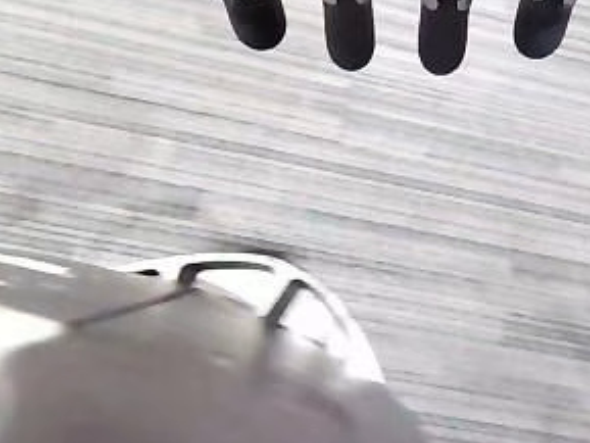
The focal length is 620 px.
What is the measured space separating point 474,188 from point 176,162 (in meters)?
0.290

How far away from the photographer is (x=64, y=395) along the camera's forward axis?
0.204m

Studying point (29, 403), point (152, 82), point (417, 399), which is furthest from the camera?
point (152, 82)

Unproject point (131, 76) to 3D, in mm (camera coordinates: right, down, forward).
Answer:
(-151, -139, 632)

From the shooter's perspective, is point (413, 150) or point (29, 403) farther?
point (413, 150)

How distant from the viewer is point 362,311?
1.928 ft

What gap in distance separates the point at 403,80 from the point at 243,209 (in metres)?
0.207

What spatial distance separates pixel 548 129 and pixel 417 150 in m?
0.144

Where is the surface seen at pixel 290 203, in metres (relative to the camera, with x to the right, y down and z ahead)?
(-0.002, -0.018, 0.607)

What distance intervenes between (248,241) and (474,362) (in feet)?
0.802

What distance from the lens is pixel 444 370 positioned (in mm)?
575

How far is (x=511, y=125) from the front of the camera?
616 millimetres

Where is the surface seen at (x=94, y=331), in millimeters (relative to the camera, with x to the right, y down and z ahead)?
(-73, 42, 256)

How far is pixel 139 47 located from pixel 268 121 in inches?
5.53

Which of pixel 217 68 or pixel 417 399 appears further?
pixel 217 68

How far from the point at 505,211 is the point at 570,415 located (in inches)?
8.23

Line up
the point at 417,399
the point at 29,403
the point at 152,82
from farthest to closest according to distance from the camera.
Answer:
the point at 152,82 > the point at 417,399 > the point at 29,403

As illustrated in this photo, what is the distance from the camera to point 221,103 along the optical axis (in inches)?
24.63

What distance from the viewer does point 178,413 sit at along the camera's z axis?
20.3 centimetres

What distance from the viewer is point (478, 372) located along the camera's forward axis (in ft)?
1.883

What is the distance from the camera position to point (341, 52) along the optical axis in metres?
0.180

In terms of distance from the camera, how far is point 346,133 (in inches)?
24.34

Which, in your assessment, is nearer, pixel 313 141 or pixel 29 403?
pixel 29 403
